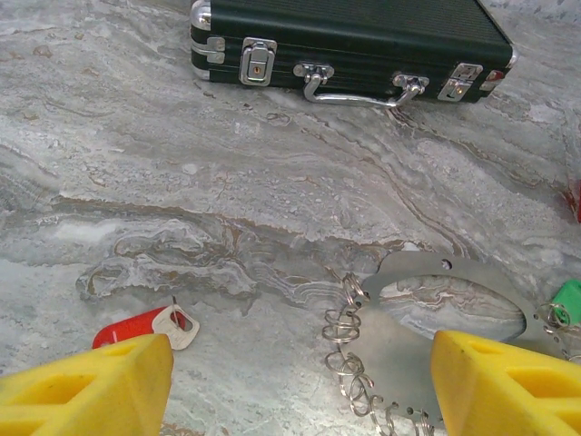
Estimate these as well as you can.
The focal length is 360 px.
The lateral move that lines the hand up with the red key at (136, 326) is 9 centimeters left.
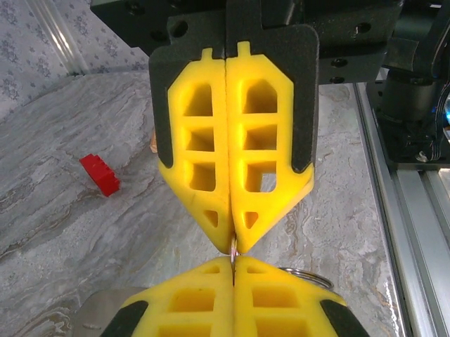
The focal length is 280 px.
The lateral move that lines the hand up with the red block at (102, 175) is 16 centimeters left.
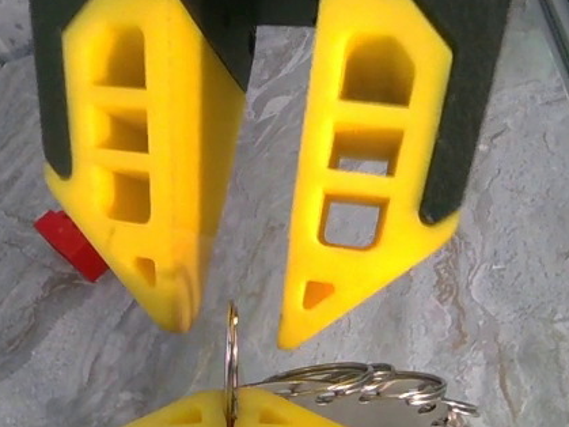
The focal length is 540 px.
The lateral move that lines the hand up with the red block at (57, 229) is 12 centimeters left.
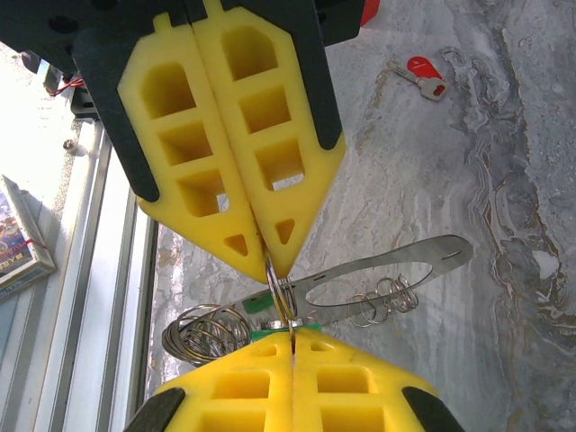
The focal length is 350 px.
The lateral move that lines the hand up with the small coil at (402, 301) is 8 centimeters right.
